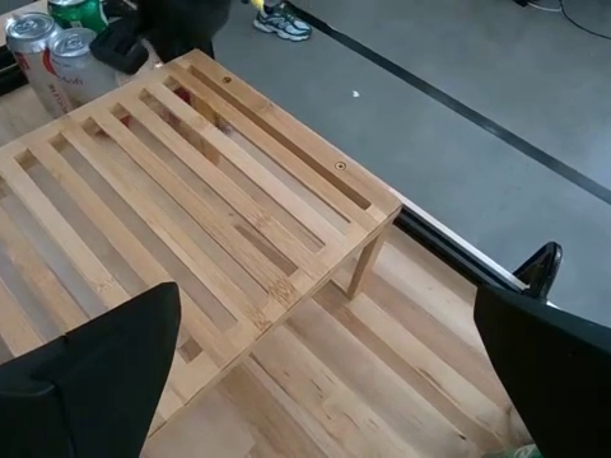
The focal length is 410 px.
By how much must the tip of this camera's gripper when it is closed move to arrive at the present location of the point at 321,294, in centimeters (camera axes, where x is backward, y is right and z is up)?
(-35.1, 0.9, -5.5)

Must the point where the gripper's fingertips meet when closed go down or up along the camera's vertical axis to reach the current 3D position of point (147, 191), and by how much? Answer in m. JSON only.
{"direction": "up", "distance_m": 0.047}

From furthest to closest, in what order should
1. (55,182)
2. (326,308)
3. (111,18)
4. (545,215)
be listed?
(545,215)
(111,18)
(326,308)
(55,182)

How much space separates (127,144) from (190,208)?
8.6cm

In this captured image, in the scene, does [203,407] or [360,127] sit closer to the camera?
[203,407]

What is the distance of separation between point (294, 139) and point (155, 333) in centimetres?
27.8

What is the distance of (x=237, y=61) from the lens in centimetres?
196.0

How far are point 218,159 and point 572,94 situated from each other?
2.233 metres

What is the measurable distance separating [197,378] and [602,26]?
9.716 ft

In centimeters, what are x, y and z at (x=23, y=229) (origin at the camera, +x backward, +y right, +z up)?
(-29.5, -20.6, -0.1)

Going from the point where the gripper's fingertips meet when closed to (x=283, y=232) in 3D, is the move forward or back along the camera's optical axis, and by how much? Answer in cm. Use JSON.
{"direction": "forward", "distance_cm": 19.0}

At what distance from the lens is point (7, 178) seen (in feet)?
1.008

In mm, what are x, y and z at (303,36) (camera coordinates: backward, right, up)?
(-2056, -11, 965)

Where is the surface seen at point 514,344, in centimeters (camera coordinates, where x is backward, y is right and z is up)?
(-9.1, 4.6, -2.5)

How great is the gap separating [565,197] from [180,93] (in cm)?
172.8

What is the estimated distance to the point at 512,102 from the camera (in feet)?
6.376

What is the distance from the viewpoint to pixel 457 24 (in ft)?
7.408

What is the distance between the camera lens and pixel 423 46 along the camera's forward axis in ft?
6.972

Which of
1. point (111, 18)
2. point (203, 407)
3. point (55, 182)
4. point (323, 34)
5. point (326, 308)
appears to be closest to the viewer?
point (55, 182)

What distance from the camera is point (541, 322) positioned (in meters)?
0.082

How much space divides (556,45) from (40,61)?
8.312 feet

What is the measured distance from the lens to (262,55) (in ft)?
6.552

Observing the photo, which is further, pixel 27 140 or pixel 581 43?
pixel 581 43

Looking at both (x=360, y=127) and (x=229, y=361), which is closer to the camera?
(x=229, y=361)

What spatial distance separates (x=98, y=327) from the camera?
0.076m

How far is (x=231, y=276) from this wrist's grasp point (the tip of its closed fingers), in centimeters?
18.8

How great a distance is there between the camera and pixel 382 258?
19.19 inches
